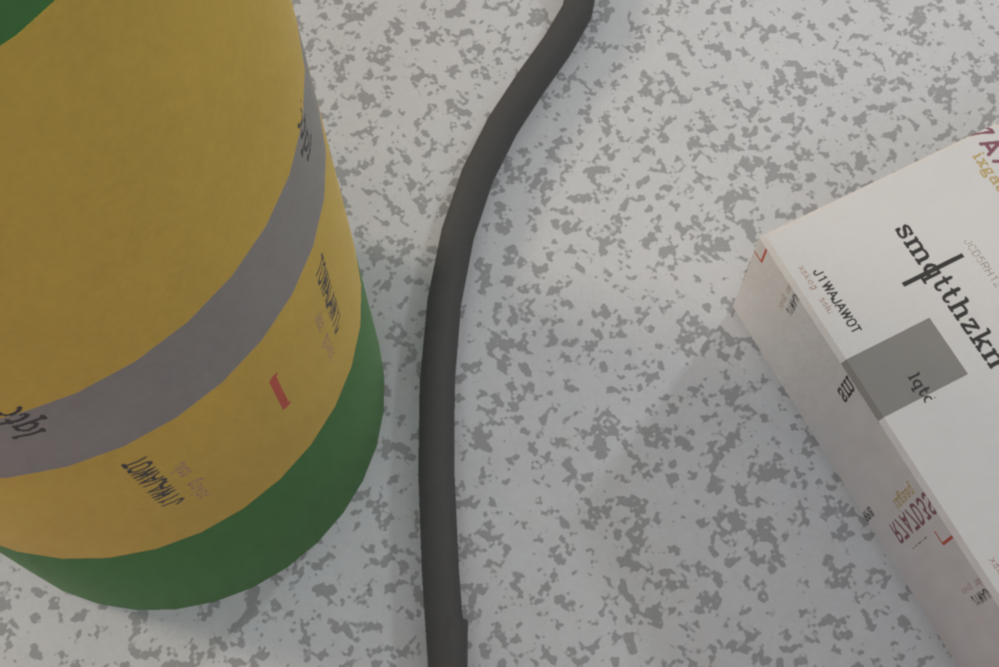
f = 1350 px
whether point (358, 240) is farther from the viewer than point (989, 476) Yes.
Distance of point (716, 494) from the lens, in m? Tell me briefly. Roughly 0.233 m from the viewpoint.
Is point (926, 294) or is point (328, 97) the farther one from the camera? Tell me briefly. Point (328, 97) lies farther out.
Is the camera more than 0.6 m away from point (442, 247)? No.
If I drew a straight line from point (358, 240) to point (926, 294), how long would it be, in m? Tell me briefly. 0.102 m
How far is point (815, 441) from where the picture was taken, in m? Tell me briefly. 0.237 m, roughly.
